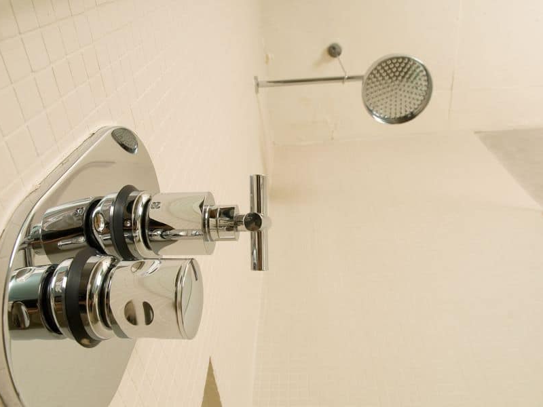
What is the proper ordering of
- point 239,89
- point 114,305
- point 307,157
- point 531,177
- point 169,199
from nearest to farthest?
point 114,305 < point 169,199 < point 239,89 < point 531,177 < point 307,157

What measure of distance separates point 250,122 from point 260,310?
0.60 meters

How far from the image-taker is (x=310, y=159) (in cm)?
220

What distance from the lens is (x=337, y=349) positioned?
118 centimetres

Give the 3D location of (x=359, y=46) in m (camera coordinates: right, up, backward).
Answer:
(0.42, 0.75, -2.16)

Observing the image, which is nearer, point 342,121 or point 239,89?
point 239,89

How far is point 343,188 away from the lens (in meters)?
1.88

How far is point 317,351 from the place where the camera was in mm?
1180

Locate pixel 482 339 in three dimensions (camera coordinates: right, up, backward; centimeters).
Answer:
(55, -35, -116)

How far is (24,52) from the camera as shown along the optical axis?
26cm

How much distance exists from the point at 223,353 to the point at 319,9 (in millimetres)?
1759

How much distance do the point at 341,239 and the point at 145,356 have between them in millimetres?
1224

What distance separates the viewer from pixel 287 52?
2.18m

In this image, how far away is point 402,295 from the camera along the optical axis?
132cm

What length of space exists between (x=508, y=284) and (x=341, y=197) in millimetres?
695

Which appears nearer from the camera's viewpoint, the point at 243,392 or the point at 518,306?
the point at 243,392

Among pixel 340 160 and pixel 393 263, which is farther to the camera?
pixel 340 160

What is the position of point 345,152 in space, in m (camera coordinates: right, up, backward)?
(0.37, 0.25, -2.23)

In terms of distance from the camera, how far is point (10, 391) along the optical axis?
0.73ft

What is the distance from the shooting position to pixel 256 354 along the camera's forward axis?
119cm

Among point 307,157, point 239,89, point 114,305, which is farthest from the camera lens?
point 307,157

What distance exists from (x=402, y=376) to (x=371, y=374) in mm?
74

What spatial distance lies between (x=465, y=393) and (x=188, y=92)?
35.9 inches
